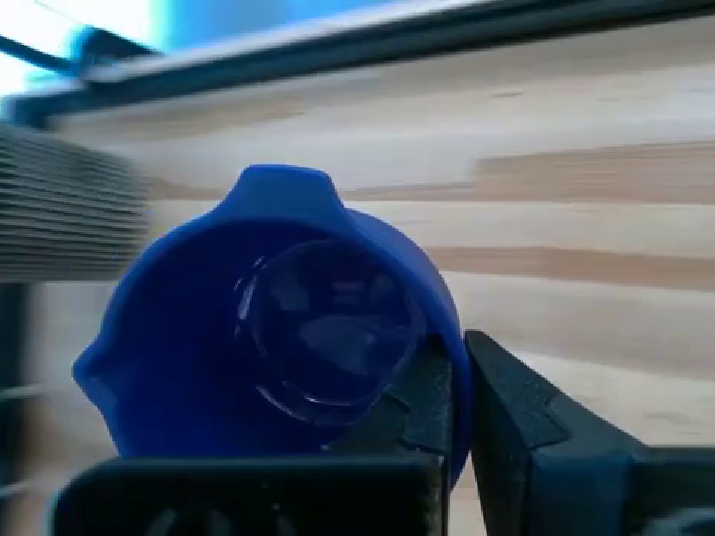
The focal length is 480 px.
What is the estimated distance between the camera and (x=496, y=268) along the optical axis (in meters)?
0.286

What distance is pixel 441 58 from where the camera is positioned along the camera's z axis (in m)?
0.317

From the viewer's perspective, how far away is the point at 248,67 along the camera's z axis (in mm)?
416

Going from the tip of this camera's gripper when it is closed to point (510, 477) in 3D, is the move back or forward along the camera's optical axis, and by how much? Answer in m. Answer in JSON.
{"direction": "back", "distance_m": 0.041}

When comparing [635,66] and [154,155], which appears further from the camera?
[154,155]

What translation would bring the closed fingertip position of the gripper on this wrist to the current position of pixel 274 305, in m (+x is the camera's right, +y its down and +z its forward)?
(-0.046, -0.008, 0.034)

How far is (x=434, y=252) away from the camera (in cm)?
31.2

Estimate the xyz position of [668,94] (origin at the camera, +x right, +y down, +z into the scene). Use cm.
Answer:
(16.5, -9.2, 23.7)

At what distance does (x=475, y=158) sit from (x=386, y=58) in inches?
4.17

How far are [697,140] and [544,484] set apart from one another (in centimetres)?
25.0

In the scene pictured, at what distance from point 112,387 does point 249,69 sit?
0.361m

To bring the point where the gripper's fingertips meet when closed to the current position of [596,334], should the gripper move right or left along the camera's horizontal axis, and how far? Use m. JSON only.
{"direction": "right", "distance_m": 0.108}

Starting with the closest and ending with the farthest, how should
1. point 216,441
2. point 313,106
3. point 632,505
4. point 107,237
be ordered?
point 632,505, point 216,441, point 313,106, point 107,237

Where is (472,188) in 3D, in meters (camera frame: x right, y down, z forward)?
(0.074, -0.050, 0.299)

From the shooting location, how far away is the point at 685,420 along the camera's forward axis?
0.223 m

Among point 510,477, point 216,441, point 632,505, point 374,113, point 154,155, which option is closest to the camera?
point 632,505

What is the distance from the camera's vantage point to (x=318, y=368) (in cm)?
14.0

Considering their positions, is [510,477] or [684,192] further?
[684,192]

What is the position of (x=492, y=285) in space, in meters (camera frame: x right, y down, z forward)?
(0.083, 0.011, 0.288)

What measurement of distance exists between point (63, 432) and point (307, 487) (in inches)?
25.03

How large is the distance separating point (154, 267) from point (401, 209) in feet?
0.772

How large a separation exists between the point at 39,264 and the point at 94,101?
0.219m

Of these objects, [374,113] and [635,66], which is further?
[374,113]

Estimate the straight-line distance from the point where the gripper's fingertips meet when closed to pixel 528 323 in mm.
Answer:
184

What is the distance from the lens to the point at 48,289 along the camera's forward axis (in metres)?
0.602

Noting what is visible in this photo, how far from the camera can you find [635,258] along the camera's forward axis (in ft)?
0.794

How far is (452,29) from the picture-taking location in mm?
301
